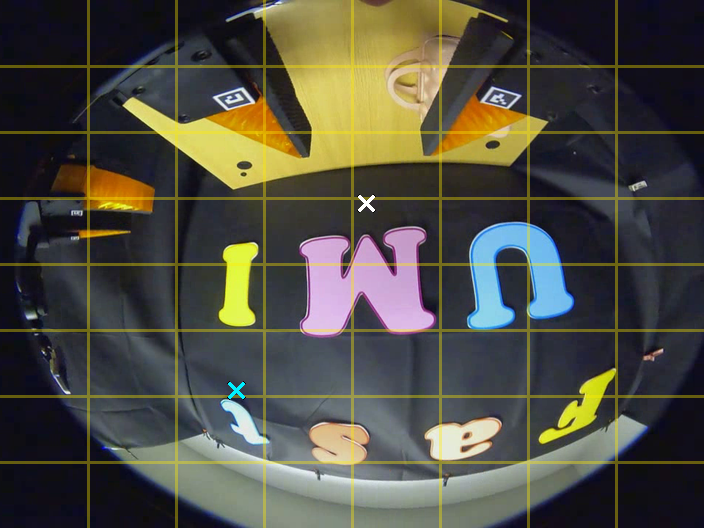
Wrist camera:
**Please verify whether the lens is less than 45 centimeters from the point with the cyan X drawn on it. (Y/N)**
N

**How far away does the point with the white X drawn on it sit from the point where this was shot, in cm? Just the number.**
68.2

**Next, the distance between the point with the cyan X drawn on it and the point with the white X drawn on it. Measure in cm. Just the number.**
84.4

